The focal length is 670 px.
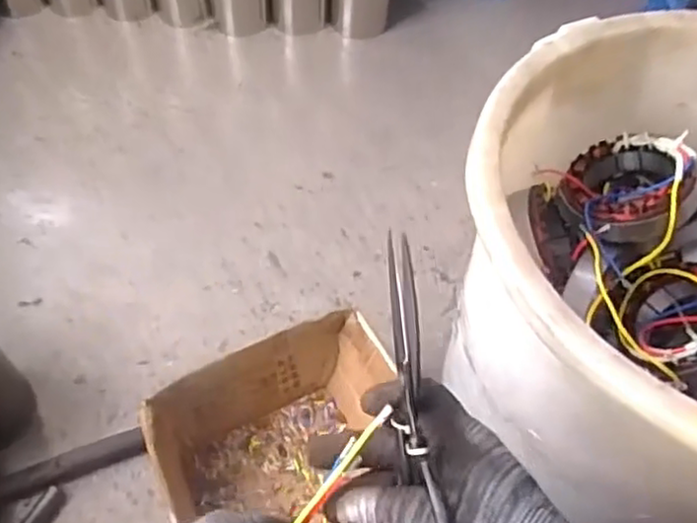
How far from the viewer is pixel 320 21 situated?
1.34 meters

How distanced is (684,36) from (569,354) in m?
0.35

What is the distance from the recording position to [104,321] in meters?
0.94

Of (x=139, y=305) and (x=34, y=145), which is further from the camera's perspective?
(x=34, y=145)

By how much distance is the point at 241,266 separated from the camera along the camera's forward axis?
1.01 m

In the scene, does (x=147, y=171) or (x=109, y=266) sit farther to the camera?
(x=147, y=171)

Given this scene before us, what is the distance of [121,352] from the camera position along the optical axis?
91.7 centimetres

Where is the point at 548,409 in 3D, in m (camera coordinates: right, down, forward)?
(0.156, 0.115, 0.540)

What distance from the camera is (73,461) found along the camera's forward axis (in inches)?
32.22

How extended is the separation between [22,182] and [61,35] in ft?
1.36

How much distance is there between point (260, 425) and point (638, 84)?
1.896ft

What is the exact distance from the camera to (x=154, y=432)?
730 mm

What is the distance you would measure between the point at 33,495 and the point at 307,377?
0.36 meters

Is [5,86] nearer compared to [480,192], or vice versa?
[480,192]

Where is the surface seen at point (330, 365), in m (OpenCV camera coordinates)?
(-0.024, 0.134, 0.868)

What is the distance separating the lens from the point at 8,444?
2.669 ft

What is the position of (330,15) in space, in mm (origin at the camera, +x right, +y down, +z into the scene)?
(-36, -493, 1333)

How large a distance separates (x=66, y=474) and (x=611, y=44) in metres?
0.76

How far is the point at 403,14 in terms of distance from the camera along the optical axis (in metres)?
1.44

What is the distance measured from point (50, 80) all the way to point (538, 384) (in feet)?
3.77

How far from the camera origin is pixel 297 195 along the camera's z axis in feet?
3.62

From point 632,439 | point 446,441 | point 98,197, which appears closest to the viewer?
point 446,441

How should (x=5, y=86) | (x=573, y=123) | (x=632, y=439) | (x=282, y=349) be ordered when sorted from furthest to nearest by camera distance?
(x=5, y=86) → (x=282, y=349) → (x=573, y=123) → (x=632, y=439)
